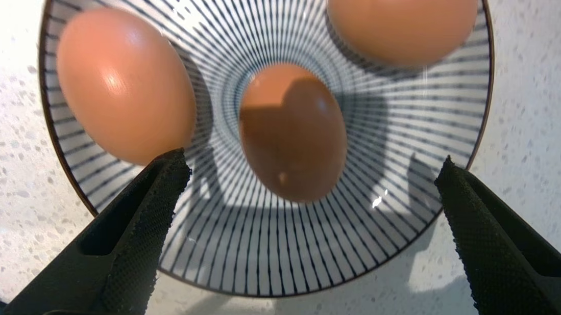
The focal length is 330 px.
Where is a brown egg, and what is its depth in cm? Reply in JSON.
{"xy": [122, 73], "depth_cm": 10.2}
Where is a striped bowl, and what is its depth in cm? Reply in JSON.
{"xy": [258, 245], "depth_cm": 17.3}
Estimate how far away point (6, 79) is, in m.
0.14
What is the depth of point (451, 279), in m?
0.22
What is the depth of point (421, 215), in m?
0.17
